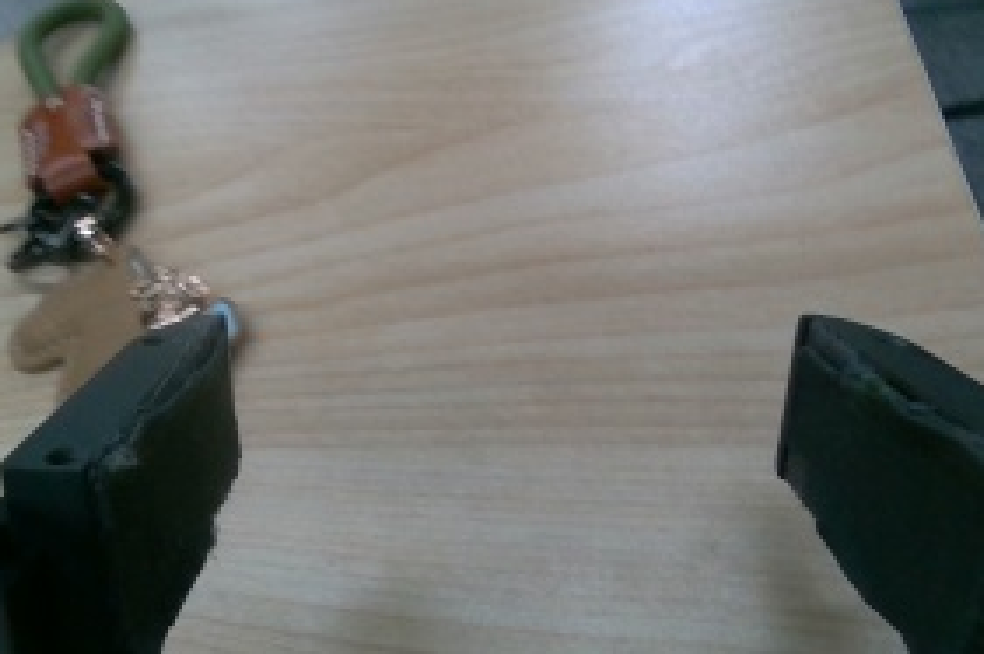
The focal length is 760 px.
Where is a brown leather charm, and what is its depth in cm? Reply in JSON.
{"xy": [68, 134], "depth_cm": 19.6}
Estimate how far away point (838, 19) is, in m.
0.18
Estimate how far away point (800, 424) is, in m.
0.09
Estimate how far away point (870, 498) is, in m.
0.08
